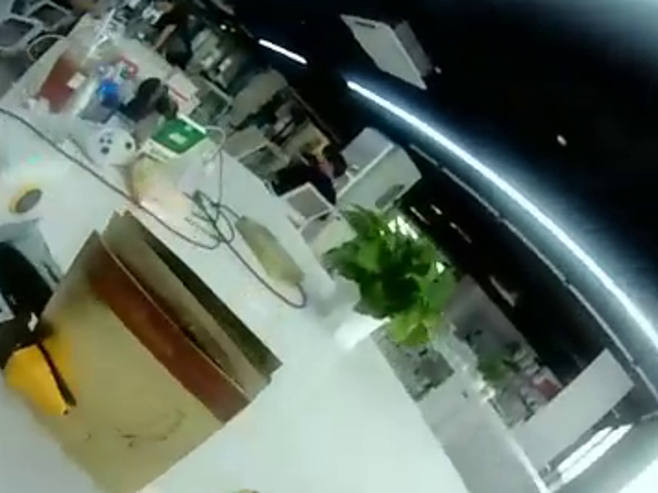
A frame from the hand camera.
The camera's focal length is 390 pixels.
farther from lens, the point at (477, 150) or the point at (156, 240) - The point at (477, 150).
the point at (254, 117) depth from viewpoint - 19.6 feet.
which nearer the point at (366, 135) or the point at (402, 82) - The point at (402, 82).
